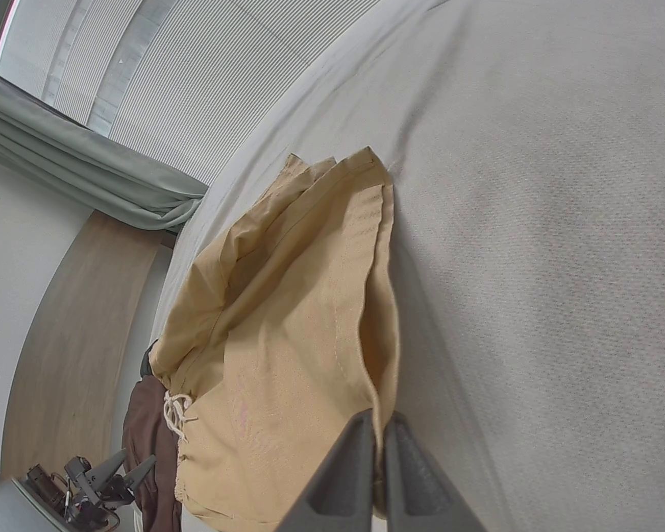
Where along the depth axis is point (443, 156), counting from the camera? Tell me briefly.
6.4 inches, roughly.
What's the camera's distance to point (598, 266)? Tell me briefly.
It's 2.9 inches away.
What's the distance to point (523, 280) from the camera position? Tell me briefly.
That's 3.8 inches.
